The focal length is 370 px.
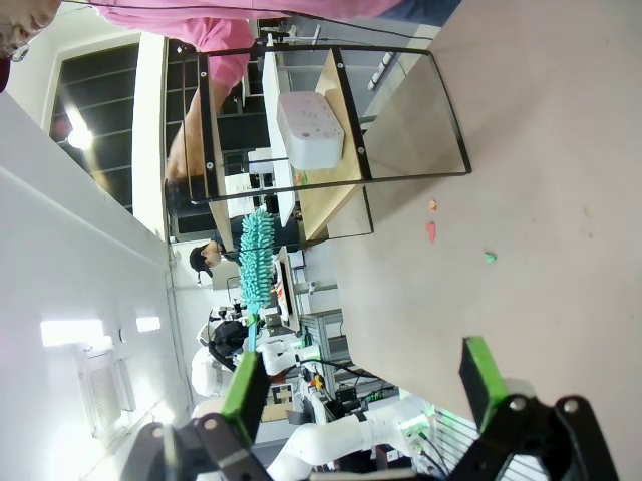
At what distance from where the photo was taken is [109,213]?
341.3 cm

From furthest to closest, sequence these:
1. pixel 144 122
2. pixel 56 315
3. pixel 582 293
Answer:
pixel 144 122 > pixel 56 315 > pixel 582 293

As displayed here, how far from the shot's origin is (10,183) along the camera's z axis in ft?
5.769

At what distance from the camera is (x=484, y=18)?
1.154 ft

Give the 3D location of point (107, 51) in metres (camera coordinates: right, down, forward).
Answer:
(-3.360, -3.245, 4.628)

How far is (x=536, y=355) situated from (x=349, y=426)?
670 millimetres

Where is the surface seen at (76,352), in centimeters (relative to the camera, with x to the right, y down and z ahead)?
(-187.0, 79.0, 237.2)

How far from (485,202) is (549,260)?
12.7 cm

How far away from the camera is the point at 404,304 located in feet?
2.352

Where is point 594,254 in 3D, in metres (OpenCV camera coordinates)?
(0.262, 0.002, 0.273)

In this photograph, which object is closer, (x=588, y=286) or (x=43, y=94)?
(x=588, y=286)

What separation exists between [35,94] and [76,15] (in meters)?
1.275

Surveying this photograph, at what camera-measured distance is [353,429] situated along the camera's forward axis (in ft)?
2.970

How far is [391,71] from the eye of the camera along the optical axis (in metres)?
2.195

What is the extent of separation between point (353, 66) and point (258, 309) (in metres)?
2.426

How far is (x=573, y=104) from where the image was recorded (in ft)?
0.870

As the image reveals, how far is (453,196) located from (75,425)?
110.93 inches

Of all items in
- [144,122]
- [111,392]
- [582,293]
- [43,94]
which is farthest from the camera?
[144,122]

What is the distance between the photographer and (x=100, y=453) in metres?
2.258

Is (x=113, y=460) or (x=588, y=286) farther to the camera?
(x=113, y=460)

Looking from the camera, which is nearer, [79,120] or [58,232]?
[58,232]

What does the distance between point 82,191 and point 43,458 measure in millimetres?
2310

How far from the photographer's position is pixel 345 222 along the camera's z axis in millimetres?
1059
